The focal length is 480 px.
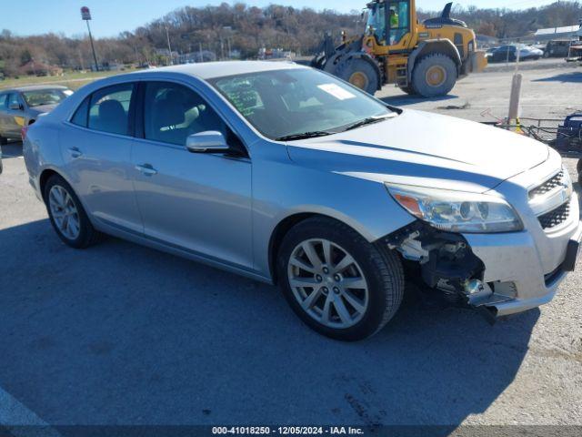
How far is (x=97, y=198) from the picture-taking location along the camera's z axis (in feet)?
14.2

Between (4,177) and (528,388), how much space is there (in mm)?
9140

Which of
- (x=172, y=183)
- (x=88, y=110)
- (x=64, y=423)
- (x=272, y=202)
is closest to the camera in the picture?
(x=64, y=423)

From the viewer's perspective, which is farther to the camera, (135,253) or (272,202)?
(135,253)

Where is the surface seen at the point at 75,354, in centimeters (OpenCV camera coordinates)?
(-142, 89, 312)

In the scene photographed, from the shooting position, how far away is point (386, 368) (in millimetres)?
2779

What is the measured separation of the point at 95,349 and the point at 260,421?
1.36 metres

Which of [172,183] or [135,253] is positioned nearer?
[172,183]

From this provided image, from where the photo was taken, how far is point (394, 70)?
17078mm

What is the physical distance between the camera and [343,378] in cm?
272

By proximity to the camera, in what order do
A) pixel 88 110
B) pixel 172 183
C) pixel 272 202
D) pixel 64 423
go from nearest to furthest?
pixel 64 423 < pixel 272 202 < pixel 172 183 < pixel 88 110

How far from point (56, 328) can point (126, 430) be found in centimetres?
135

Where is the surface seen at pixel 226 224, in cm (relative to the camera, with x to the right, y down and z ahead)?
(-45, 4, 332)

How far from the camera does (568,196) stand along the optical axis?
115 inches

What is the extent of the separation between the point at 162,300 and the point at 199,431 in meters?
1.49

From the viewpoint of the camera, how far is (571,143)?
6.55 m

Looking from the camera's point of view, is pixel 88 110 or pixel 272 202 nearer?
pixel 272 202

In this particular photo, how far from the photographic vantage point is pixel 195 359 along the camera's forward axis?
9.83ft

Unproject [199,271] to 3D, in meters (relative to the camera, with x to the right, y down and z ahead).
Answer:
(-0.80, 0.47, 4.18)

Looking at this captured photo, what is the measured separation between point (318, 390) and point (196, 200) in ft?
5.18

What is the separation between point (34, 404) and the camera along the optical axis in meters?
2.68

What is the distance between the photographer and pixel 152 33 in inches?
2707

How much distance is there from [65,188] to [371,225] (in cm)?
340
